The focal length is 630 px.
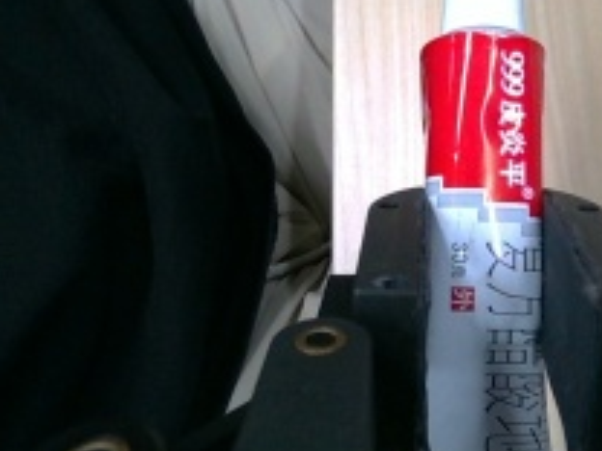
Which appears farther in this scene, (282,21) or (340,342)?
(282,21)

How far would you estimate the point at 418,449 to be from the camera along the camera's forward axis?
0.257 ft

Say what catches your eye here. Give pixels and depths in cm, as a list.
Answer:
- red-and-white tube (484,137): 8.3 cm

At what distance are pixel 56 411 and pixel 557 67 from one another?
0.234m

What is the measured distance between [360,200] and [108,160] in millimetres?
106

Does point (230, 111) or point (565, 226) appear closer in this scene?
point (565, 226)

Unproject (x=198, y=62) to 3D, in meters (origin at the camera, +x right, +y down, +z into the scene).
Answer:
(-0.049, -0.081, 0.319)

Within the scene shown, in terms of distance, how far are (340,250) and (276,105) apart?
0.142 meters

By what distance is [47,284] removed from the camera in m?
0.253

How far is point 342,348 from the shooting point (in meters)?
0.069

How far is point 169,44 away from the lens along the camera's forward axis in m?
0.313

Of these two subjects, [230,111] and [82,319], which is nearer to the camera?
[82,319]

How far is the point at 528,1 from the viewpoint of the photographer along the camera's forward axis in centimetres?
22.8

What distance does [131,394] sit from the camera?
0.908 feet

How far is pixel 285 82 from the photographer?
0.342 m

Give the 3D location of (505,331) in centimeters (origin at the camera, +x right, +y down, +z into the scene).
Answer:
(2.7, 1.4, 8.0)

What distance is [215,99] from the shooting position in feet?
1.025

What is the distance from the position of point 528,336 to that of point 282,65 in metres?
0.281
